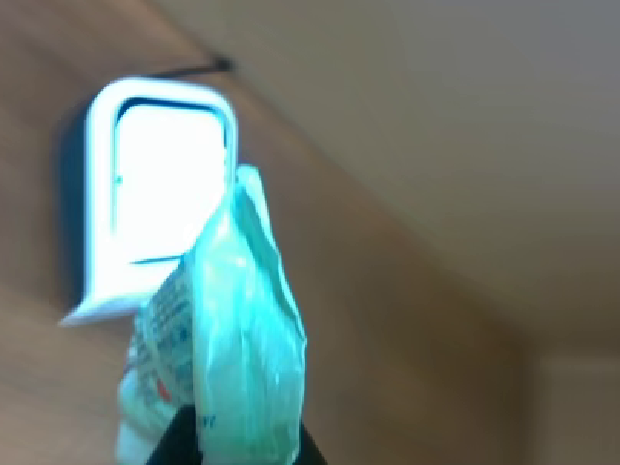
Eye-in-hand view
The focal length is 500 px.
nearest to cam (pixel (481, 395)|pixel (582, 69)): pixel (582, 69)
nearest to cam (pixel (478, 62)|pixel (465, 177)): pixel (478, 62)
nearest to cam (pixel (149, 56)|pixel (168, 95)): pixel (168, 95)
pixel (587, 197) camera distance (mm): 444
